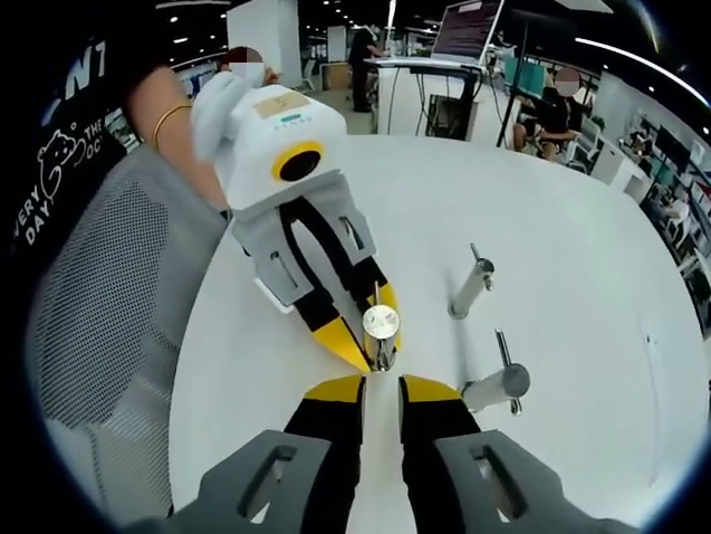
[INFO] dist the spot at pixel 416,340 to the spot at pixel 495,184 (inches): 11
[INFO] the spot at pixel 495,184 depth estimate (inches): 12
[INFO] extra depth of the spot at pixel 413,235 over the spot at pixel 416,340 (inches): 3
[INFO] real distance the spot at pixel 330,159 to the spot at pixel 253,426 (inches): 7
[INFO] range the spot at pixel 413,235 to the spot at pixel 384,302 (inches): 4
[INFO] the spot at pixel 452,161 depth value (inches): 14
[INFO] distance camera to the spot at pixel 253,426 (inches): 5
